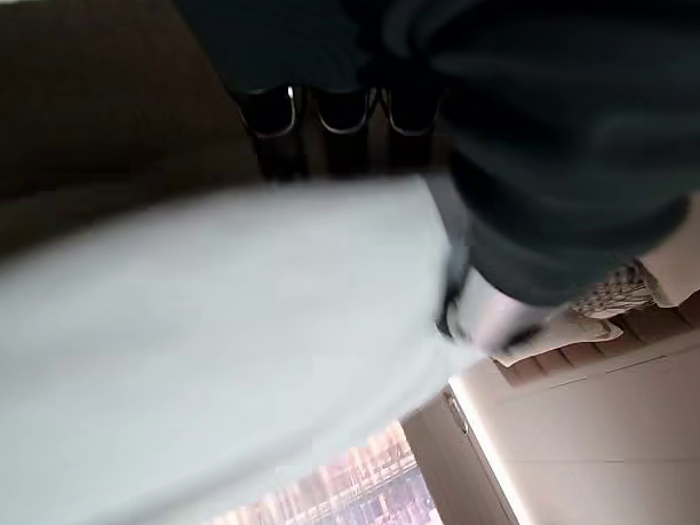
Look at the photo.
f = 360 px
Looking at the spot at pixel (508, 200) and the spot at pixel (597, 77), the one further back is the spot at pixel (508, 200).
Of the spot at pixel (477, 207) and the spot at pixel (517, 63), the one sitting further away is the spot at pixel (477, 207).
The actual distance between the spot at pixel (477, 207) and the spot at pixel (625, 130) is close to 0.042 m.
